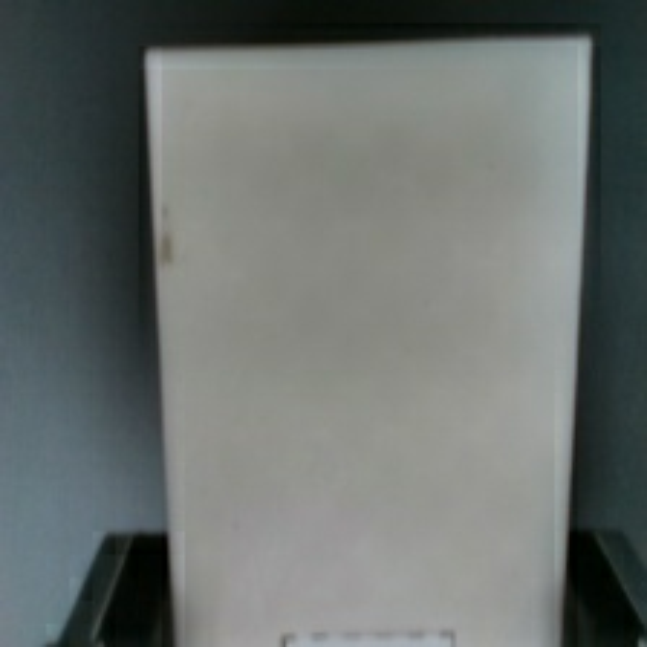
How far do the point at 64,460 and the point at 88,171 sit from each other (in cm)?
3.5

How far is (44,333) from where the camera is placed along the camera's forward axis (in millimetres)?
95

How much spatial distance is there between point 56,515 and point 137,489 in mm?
18

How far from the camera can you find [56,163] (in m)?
0.091

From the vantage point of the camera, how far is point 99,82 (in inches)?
3.52

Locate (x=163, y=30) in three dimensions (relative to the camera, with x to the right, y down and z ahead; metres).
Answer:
(-0.032, -0.031, 0.089)

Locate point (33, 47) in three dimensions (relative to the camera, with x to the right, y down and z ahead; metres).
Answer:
(-0.057, -0.030, 0.089)

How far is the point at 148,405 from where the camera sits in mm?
97

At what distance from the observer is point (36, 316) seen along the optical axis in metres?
0.095

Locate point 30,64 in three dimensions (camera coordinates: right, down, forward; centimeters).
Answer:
(-5.8, -2.8, 8.9)

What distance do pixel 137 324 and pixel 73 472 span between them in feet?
0.077

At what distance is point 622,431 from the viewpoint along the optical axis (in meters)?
0.097

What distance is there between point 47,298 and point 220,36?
47mm

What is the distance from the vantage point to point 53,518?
0.099 m

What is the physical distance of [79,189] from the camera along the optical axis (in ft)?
0.301

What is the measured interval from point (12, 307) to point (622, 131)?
0.410 feet

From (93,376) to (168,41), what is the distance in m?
0.042

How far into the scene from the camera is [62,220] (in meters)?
0.092
